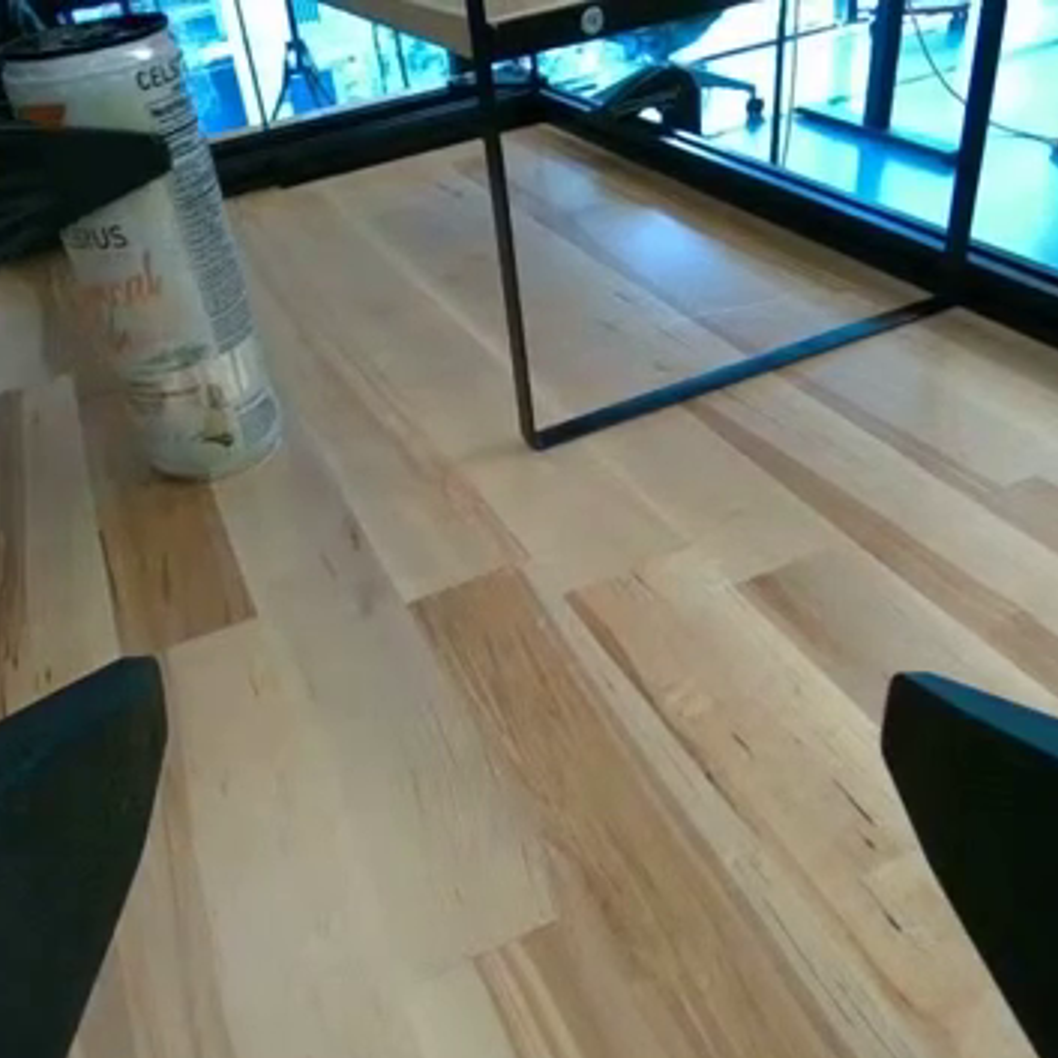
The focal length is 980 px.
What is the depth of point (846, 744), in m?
0.241
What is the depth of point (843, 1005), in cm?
19.1
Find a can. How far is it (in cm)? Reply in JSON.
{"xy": [94, 76], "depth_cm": 28.6}
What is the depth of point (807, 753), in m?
0.241
